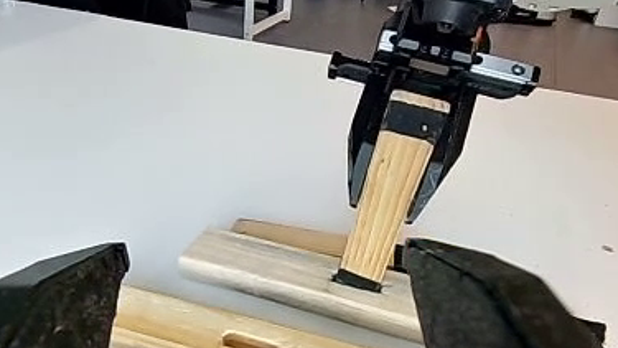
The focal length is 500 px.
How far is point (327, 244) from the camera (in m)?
0.315
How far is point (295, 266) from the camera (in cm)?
28.9
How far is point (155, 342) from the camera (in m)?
0.251
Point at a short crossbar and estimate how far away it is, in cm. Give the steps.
Position in the image: (389, 193)
Opposite edges: (350, 285), (423, 96)
Size in the image = sqrt((423 - 350)^2 + (285 - 96)^2) = 203 px
True size: about 10.5 cm
Depth = focal length * true size / size in the image = 500 * 10.5 / 203 = 25.9 cm
